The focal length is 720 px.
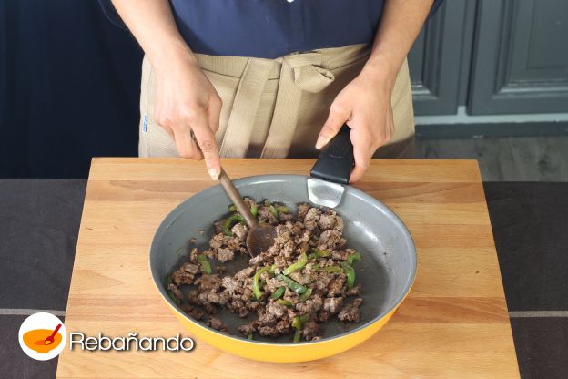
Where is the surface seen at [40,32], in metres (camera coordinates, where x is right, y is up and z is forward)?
(-0.64, 0.41, 1.90)

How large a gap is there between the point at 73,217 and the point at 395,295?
60 centimetres

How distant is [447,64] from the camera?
2.29 metres

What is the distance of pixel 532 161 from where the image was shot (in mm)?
2479

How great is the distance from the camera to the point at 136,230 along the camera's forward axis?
1.13 meters

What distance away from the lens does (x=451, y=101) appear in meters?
2.40

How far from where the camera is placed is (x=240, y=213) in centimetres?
108

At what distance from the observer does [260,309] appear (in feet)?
3.20

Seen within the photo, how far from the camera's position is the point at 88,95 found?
205 cm

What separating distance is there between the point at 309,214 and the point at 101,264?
32 cm

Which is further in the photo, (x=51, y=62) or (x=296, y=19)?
(x=51, y=62)

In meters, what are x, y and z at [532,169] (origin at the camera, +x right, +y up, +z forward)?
(0.84, 0.07, 2.46)

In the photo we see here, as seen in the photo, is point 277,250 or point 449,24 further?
point 449,24

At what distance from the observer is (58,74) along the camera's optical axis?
1983mm

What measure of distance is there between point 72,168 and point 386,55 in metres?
1.25

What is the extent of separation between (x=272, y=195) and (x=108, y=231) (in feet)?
0.86

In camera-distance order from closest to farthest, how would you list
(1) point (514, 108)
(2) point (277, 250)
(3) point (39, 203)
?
(2) point (277, 250) → (3) point (39, 203) → (1) point (514, 108)

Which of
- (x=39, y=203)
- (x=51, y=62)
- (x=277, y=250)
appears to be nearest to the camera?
(x=277, y=250)

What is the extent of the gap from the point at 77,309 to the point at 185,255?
166 mm

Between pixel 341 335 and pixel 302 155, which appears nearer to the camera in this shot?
pixel 341 335

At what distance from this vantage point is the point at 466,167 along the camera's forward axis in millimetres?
1249

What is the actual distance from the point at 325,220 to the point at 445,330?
238 millimetres

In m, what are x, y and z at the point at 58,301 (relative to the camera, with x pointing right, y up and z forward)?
(-0.35, -0.17, 1.13)
